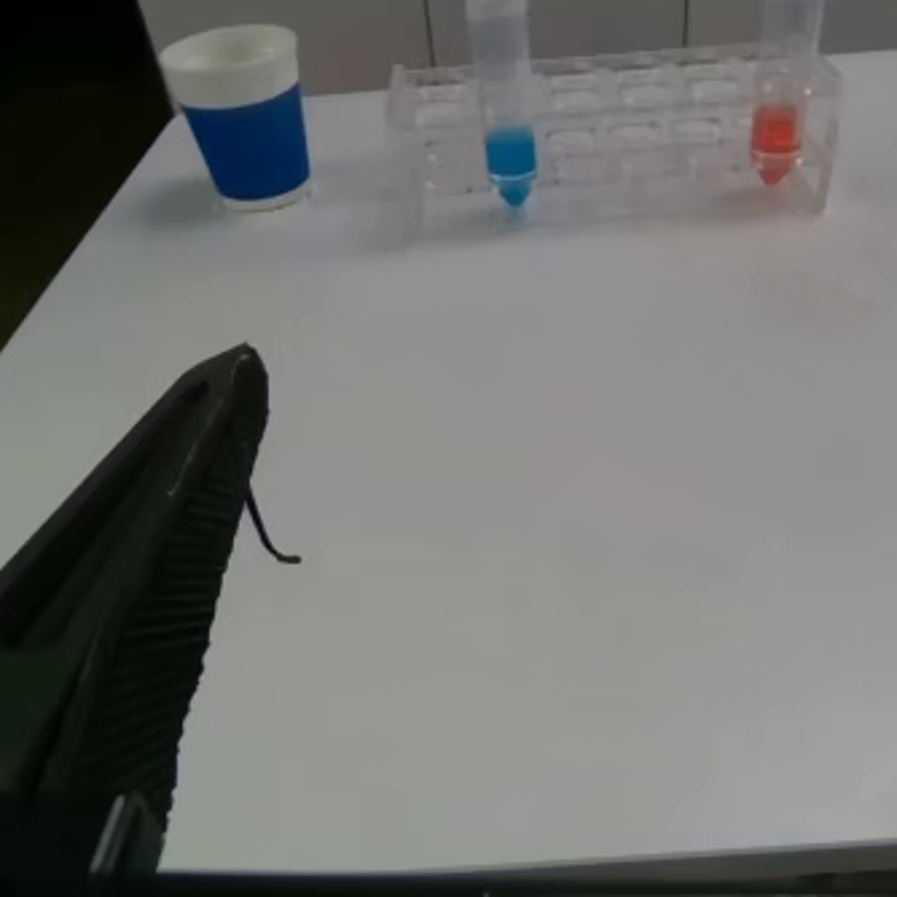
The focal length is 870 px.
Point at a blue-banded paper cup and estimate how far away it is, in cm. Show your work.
Pixel: (229, 68)
Endpoints: (224, 27), (245, 209)
Size in the image = sqrt((245 - 224)^2 + (209 - 27)^2) = 183 px
Real size: about 10.7 cm
Distance = focal length * real size / size in the image = 870 * 10.7 / 183 = 50.9 cm
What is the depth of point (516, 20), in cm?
43.8
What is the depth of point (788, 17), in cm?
43.8
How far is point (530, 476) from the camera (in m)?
0.34
